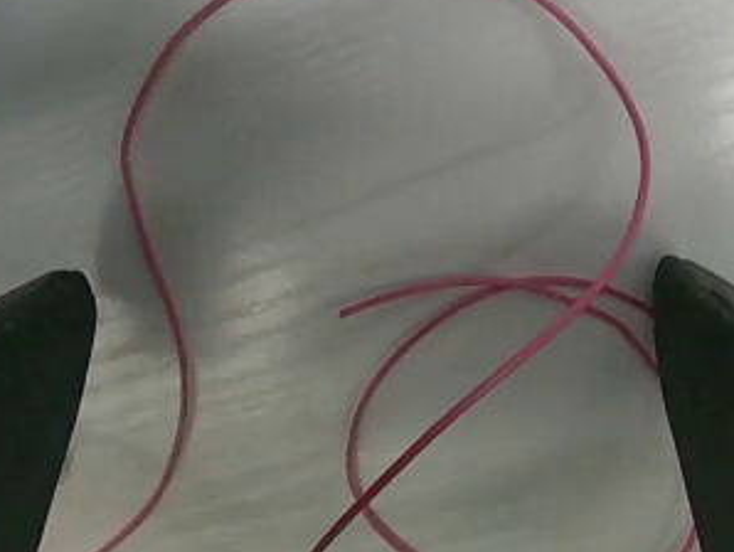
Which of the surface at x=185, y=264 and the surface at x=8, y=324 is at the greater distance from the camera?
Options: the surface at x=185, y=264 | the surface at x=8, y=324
the surface at x=185, y=264
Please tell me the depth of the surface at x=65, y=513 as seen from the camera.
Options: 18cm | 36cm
18cm
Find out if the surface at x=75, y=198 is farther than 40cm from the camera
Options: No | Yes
No
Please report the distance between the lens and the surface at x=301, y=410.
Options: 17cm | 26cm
17cm
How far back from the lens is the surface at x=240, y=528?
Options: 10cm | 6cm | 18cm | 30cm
18cm
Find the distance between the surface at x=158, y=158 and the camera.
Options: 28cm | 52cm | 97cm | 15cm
15cm
